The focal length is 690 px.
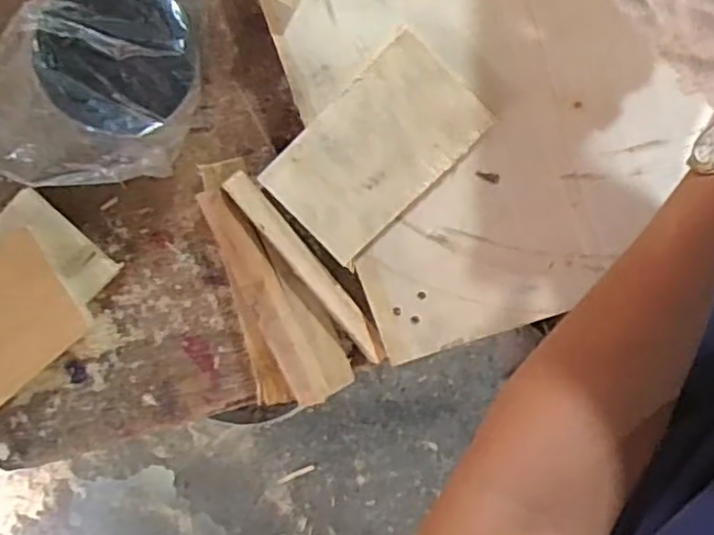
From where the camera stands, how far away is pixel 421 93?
0.482 meters

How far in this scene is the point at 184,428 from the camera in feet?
4.715

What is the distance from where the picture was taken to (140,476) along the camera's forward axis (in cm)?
144.5

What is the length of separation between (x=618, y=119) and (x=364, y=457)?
1080 mm

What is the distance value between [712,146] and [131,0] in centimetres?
37.4

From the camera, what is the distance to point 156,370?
1.967 feet

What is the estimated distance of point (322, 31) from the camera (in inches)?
19.03

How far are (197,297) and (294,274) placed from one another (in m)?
0.090

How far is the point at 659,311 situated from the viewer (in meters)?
0.352

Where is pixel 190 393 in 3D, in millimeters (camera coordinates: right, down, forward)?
(-136, 104, 597)

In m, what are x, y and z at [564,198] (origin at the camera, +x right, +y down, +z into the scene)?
(0.153, -0.051, 0.493)

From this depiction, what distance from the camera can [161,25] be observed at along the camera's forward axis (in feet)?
1.510

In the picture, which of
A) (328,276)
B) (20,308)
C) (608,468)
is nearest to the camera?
(608,468)

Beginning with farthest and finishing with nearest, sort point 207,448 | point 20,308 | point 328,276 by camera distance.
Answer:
point 207,448 > point 20,308 > point 328,276

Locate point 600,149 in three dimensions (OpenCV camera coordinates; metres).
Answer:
(0.176, -0.085, 0.480)

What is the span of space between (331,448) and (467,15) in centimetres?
110.9

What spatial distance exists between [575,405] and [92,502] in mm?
1424

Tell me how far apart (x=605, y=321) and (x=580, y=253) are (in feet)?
0.508

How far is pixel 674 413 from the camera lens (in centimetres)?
35.2

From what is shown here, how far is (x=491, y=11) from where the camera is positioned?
46.7 centimetres

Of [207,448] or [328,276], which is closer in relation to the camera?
[328,276]

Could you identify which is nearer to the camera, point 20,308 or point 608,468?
point 608,468

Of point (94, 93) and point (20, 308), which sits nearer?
point (94, 93)
